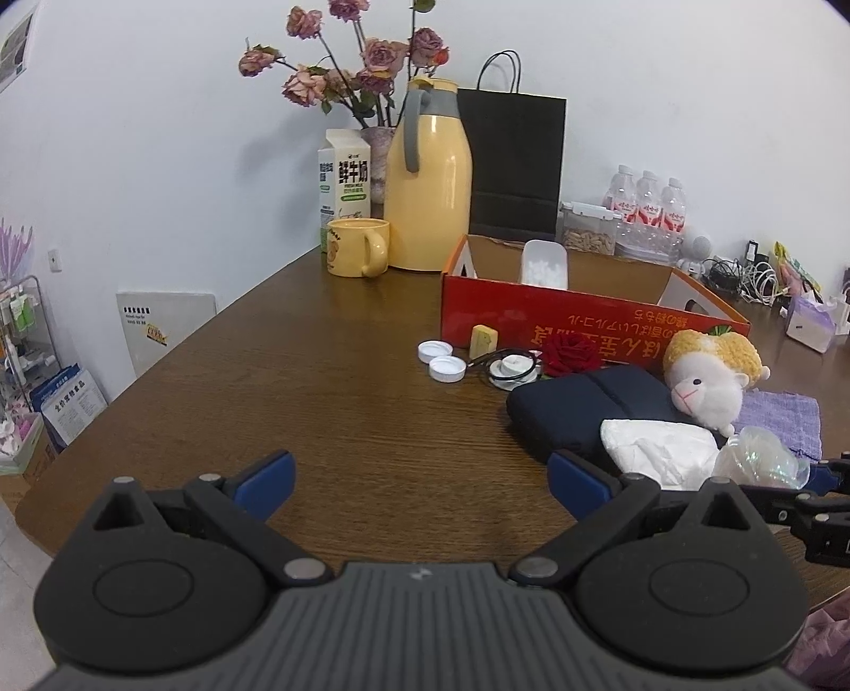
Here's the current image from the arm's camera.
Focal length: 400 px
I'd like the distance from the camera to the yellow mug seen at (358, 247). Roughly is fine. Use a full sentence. The z-distance from the camera to the yellow mug seen at (358, 247) is 55 cm.
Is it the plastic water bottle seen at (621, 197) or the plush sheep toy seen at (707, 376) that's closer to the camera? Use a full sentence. Between the plastic water bottle seen at (621, 197) and the plush sheep toy seen at (707, 376), the lens is nearest to the plush sheep toy.
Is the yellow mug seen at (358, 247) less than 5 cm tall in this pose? no
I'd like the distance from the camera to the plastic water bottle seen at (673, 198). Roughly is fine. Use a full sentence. The camera sees the plastic water bottle seen at (673, 198) at a depth of 70 cm.
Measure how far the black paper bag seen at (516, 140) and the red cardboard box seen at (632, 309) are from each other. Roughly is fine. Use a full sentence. The Euclidean distance from the black paper bag seen at (516, 140) to the red cardboard box seen at (632, 309) measures 46 cm.
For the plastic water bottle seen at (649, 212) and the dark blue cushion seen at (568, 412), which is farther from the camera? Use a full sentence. Comparing the plastic water bottle seen at (649, 212) with the dark blue cushion seen at (568, 412), the object at greater depth is the plastic water bottle.
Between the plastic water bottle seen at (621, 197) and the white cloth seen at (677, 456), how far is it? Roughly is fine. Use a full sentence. The actual distance between the white cloth seen at (677, 456) and the plastic water bottle seen at (621, 197) is close to 69 cm.
